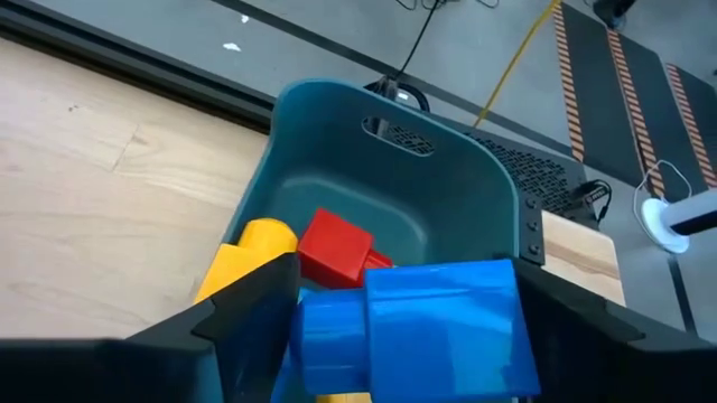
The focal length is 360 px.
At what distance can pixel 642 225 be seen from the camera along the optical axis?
176.0cm

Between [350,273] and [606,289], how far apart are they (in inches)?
10.09

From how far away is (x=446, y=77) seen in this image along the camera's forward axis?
1.75 metres

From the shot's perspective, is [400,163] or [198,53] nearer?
[400,163]

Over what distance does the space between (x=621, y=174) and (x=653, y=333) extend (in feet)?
7.51

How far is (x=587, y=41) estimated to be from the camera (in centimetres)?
244.8

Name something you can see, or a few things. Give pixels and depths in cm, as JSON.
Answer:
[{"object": "blue block", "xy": [437, 325], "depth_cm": 8.1}, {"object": "red block", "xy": [334, 249], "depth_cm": 20.2}, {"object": "teal bin", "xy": [336, 133], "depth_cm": 22.2}, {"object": "yellow block", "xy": [251, 252], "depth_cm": 16.2}]

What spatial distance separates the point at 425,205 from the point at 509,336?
0.18 m

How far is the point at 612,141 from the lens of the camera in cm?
201.8

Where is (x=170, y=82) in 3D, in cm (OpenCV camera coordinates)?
(-12.2, -7.8, 23.1)

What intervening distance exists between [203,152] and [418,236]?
0.515 feet

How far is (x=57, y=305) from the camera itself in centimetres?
17.5

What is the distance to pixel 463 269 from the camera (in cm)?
8.8

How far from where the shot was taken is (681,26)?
10.017 ft

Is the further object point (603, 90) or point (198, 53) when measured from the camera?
point (603, 90)

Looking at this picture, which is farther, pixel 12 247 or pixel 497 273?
pixel 12 247

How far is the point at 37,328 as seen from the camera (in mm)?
169

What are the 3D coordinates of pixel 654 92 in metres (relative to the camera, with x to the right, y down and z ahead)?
(2.022, -0.760, 2.463)
